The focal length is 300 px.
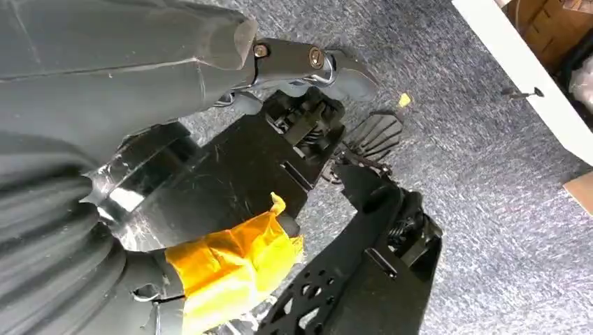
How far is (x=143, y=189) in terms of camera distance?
0.678 ft

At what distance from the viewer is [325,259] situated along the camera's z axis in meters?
0.342

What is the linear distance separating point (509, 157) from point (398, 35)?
0.393 m

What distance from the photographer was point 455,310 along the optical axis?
0.976 meters

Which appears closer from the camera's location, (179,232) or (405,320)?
(179,232)

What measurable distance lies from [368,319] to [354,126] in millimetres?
534

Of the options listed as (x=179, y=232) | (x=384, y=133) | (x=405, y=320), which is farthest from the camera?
(x=384, y=133)

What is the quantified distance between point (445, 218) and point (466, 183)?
12.1cm

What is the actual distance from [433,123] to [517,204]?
0.319 m

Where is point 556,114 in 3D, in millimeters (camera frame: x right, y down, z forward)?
(481, -103, 556)

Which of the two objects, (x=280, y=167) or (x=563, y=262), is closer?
(x=280, y=167)

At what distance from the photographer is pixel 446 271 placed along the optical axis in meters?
0.909

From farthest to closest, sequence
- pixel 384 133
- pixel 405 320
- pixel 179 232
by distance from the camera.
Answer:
1. pixel 384 133
2. pixel 405 320
3. pixel 179 232

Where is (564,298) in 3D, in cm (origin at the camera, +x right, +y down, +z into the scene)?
(76.9, 37.8, 86.4)

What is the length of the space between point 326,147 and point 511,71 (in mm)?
505

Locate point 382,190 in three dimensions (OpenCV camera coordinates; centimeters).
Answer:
(10.6, 2.8, 38.9)

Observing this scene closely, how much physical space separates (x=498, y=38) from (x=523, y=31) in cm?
8.0

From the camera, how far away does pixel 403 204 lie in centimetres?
35.0

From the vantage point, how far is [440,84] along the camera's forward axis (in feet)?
2.159

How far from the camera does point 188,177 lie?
0.220m

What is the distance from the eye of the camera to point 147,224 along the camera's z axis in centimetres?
20.1

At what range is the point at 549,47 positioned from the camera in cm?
55.8

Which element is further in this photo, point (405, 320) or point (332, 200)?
point (332, 200)
